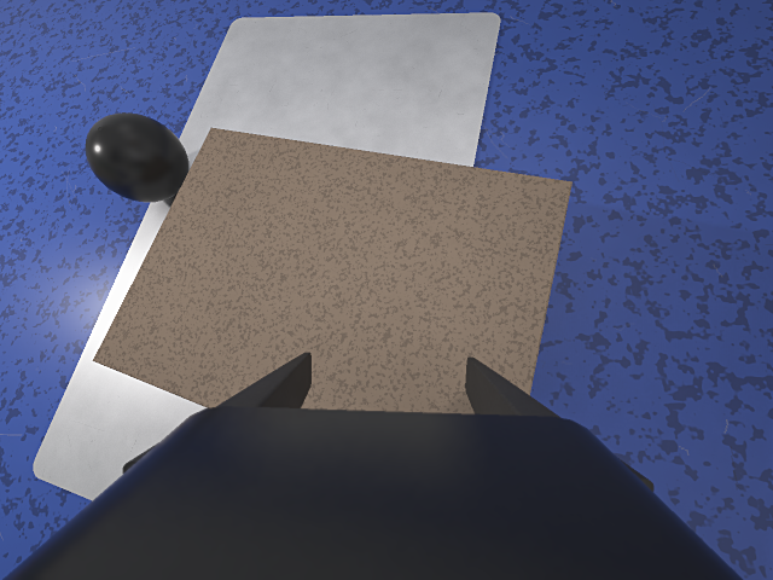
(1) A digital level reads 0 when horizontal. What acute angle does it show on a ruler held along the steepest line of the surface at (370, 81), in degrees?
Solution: 0
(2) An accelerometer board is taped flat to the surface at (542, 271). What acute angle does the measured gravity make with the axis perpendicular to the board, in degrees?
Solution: 0
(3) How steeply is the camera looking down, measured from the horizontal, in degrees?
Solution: 71
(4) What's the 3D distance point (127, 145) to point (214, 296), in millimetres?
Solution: 148
